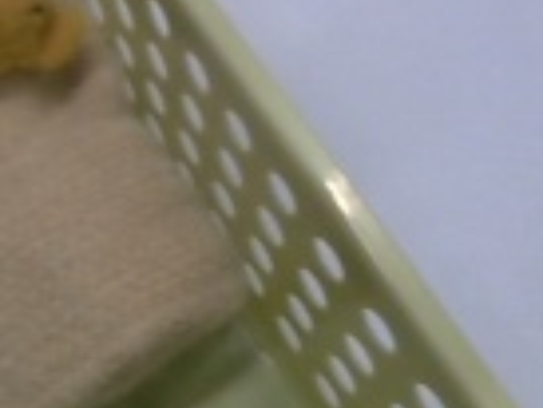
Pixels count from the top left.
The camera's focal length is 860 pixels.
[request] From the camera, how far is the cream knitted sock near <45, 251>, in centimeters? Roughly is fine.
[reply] ~18 cm.
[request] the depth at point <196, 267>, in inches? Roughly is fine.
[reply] ~7 in.
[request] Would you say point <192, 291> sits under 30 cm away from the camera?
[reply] Yes.
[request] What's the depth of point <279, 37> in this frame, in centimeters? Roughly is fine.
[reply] ~25 cm.
